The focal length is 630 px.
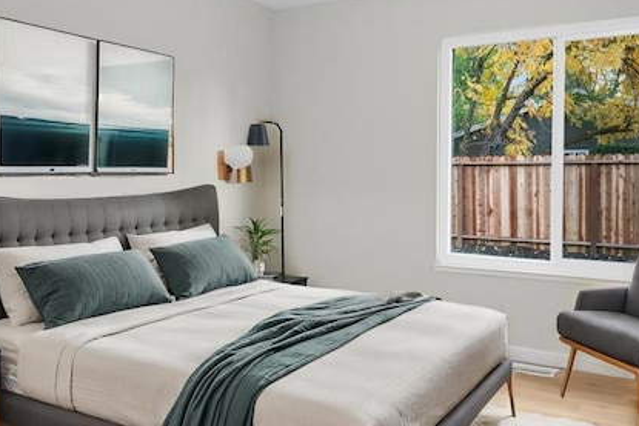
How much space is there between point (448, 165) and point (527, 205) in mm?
655

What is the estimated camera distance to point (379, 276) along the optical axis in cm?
515

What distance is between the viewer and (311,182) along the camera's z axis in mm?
5415

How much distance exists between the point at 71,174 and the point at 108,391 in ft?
5.47

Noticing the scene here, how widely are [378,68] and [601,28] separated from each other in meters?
1.64

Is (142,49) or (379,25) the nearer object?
(142,49)

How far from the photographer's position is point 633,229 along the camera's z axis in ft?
14.6

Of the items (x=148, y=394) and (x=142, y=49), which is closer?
(x=148, y=394)

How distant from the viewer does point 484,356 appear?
308cm

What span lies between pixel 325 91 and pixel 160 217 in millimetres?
1850

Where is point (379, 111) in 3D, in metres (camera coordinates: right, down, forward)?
(0.48, -0.82, 5.05)

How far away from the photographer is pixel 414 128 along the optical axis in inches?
193

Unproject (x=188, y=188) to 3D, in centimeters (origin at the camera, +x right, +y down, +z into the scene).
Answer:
(-96, -18, 463)

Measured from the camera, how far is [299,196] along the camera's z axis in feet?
18.0

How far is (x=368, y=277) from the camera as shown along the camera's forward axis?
17.1ft

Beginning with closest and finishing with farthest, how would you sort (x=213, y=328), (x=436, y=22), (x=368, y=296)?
(x=213, y=328) → (x=368, y=296) → (x=436, y=22)

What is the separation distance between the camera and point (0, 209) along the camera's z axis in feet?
10.9

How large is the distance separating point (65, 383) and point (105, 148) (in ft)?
5.66

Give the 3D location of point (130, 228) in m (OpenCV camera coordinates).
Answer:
(-1.22, 0.10, 4.05)

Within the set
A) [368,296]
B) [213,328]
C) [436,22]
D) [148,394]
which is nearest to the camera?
[148,394]

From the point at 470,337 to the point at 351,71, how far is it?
9.28ft

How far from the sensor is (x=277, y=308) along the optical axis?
137 inches

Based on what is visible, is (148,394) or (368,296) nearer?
(148,394)
